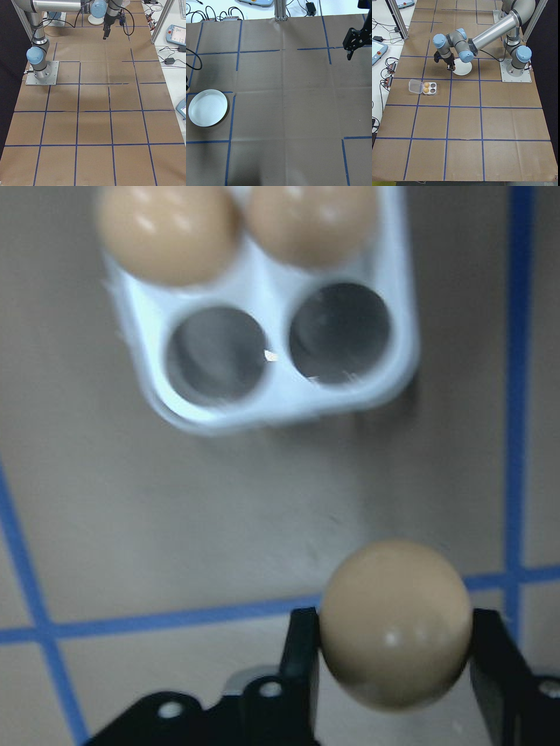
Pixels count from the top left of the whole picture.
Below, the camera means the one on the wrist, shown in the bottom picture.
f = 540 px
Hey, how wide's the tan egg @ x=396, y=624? Approx. 3.9 cm.
